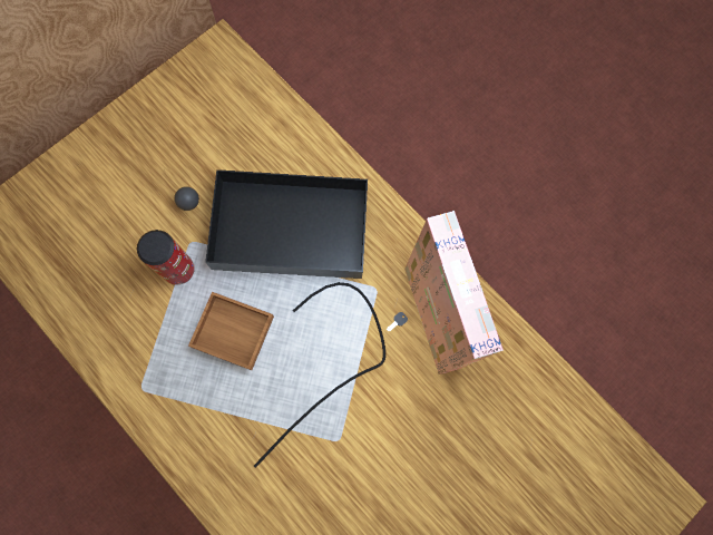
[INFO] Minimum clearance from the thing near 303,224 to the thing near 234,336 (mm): 41 millimetres
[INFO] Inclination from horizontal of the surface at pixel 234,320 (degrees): 0 deg
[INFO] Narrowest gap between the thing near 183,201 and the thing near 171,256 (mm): 70 millimetres
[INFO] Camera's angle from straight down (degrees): 14 deg
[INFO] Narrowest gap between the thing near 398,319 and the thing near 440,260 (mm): 21 millimetres
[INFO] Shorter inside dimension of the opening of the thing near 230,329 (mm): 82 millimetres
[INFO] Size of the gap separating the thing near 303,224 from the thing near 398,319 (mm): 81 millimetres
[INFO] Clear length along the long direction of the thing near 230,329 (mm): 94 millimetres
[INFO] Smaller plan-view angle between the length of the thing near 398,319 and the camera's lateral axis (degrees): 40 deg
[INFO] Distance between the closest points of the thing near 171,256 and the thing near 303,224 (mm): 27 millimetres
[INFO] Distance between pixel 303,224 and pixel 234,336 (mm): 215 millimetres
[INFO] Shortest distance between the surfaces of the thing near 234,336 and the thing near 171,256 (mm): 47 millimetres
